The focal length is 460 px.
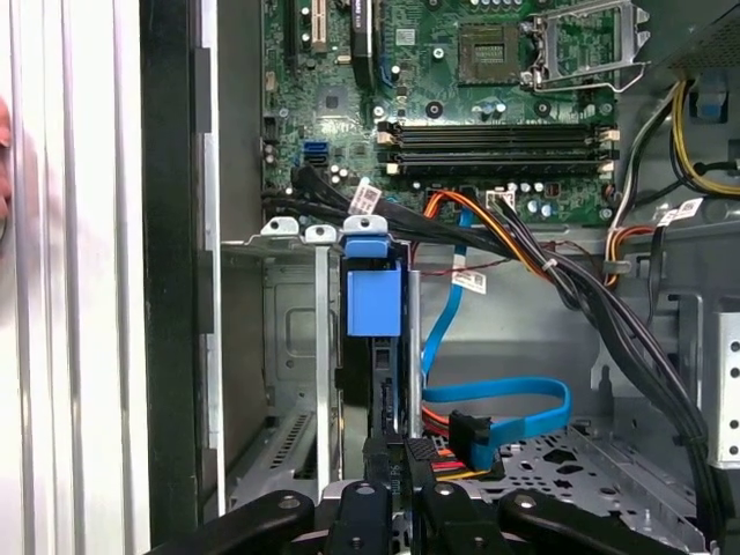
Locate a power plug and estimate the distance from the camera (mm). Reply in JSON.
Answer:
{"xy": [465, 431], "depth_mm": 167}

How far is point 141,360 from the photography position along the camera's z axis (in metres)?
0.35

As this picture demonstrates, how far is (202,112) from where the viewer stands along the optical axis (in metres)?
0.17

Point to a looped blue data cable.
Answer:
[497,387]

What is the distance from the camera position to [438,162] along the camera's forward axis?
0.31 meters

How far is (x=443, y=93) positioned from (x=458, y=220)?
9.9 centimetres

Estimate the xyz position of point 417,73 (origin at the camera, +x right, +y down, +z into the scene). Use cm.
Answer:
(3.5, -15.0, 32.4)

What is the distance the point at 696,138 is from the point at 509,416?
0.806 ft

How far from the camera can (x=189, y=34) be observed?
0.559 ft

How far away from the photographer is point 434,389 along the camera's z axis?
0.24 metres

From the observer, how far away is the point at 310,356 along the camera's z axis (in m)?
0.34

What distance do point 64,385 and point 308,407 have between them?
195 mm

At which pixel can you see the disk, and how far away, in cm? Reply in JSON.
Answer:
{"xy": [372, 301], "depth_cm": 18.6}

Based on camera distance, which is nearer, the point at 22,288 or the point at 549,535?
the point at 549,535

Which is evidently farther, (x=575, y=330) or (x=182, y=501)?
(x=575, y=330)

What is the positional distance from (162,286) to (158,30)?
9.5 cm

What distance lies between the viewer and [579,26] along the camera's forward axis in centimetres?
31.9

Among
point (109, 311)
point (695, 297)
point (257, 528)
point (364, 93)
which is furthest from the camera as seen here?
point (109, 311)

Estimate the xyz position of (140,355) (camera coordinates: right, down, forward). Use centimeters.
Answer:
(-17.6, 5.5, 35.3)

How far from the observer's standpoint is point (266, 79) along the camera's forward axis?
1.070 feet
